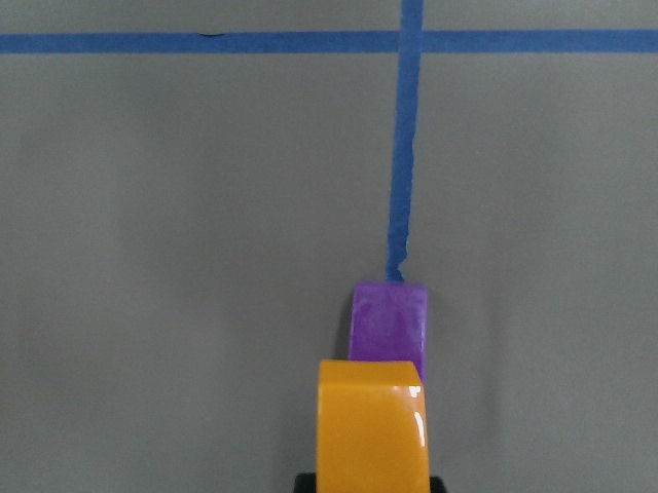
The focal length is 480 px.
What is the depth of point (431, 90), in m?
0.217
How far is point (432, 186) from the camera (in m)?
0.219
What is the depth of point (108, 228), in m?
0.243
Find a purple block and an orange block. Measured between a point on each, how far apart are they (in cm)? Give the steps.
Purple block: at (389, 310), depth ~ 20.5 cm
Orange block: at (371, 403), depth ~ 14.0 cm
Gap in the image plane ~ 2.3 cm
Depth gap = 20.5 - 14.0 = 6.5 cm
Straight-line distance = sqrt(gap in the image plane**2 + depth gap**2) = sqrt(2.3**2 + 6.5**2) = 6.9 cm
